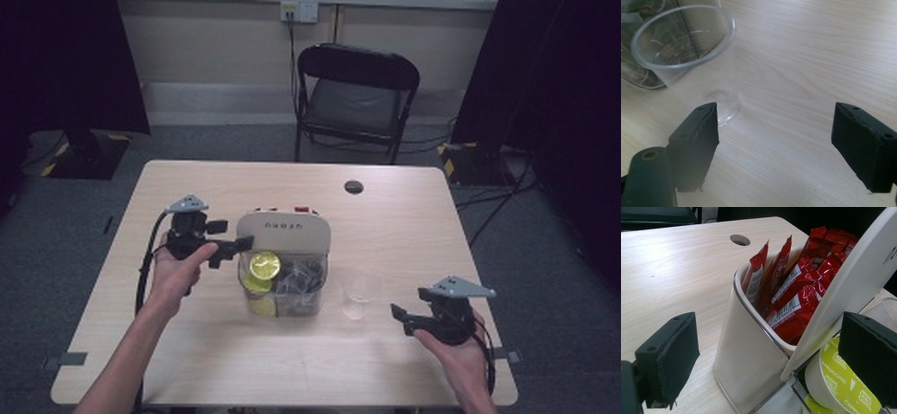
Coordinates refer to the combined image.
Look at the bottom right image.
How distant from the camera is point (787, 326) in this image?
0.408 feet

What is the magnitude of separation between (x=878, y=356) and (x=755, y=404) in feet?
0.381

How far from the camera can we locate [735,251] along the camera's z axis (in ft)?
1.305

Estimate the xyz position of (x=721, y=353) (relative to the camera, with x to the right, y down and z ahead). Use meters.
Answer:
(-0.037, 0.042, 0.180)

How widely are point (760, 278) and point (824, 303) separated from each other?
67 millimetres

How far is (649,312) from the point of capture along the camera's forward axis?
9.44 inches

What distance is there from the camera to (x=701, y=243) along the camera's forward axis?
37.8cm

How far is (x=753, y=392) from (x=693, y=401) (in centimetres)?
8.2

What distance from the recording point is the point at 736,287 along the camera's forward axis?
122 millimetres

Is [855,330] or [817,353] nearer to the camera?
[855,330]

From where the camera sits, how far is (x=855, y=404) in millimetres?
118

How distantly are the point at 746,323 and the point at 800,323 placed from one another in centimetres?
3.4

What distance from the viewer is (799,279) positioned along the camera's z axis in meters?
0.132

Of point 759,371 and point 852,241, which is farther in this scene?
point 852,241

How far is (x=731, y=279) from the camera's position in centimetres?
33.3

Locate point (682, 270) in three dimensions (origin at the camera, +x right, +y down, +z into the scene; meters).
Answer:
(-0.130, -0.068, 0.310)

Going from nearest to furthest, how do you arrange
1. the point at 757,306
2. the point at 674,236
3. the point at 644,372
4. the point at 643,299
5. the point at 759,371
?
the point at 644,372
the point at 759,371
the point at 757,306
the point at 643,299
the point at 674,236

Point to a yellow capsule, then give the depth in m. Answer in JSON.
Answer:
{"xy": [838, 379], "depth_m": 0.123}
